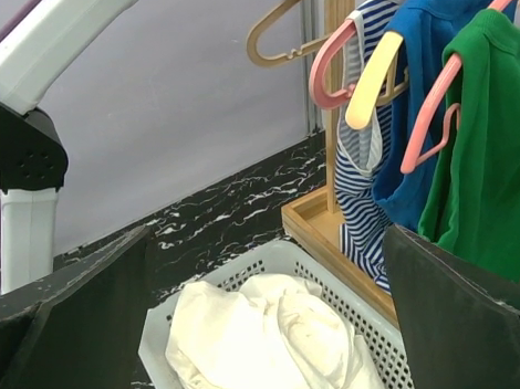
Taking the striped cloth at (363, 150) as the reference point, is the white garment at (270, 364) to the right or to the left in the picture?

left

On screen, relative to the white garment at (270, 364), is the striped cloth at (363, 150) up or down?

up

